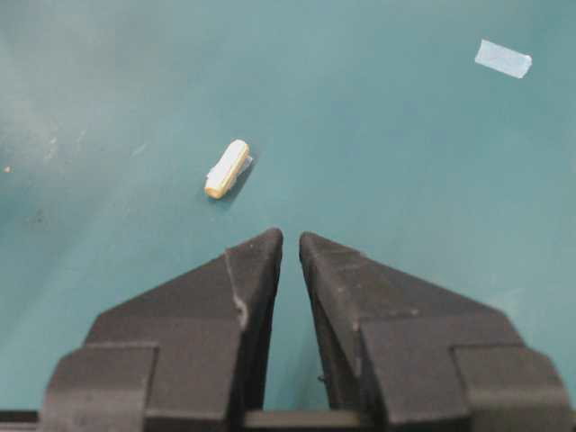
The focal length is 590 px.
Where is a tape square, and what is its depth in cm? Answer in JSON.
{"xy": [502, 58], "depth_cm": 27.5}
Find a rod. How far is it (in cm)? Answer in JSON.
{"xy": [228, 169], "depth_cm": 20.6}
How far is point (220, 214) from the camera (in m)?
0.204
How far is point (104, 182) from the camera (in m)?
0.201
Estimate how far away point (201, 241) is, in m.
0.197
